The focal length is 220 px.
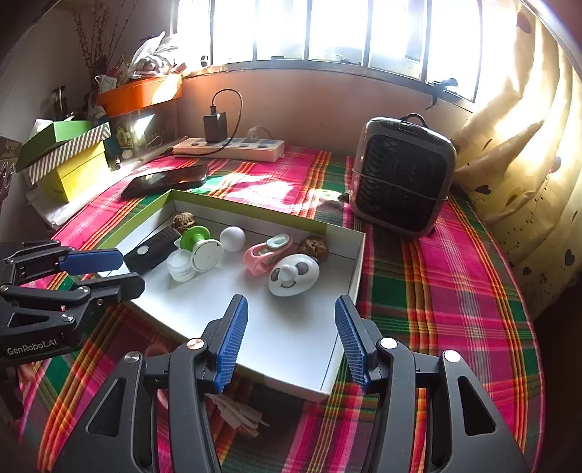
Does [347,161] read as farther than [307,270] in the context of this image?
Yes

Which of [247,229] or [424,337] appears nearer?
[424,337]

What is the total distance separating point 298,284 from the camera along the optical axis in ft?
0.568

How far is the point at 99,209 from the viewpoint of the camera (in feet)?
0.942

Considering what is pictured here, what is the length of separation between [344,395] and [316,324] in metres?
0.062

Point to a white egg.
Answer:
(233,238)

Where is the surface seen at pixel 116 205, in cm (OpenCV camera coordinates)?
(-29.4, -6.7, 29.5)

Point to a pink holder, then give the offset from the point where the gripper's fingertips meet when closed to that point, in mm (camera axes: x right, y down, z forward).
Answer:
(266, 253), offset (-21, -29, 66)

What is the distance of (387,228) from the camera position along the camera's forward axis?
258 mm

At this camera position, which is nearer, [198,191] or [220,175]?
[198,191]

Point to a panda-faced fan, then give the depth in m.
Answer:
(293, 275), 0.176 m

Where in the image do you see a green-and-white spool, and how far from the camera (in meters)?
(202, 247), 0.186 meters

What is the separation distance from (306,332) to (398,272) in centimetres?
12.0

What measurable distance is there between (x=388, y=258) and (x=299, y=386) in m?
0.176

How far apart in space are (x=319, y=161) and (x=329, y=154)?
0.207 feet

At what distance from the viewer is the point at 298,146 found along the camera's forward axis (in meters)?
0.529

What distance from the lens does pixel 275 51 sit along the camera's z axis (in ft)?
1.334

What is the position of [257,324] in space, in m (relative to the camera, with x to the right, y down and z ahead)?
(-0.025, 0.063, 0.168)

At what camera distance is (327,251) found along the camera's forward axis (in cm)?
20.3

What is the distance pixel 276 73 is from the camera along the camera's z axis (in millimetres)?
432

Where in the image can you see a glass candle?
[180, 266]

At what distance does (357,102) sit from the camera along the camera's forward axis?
1.377 feet
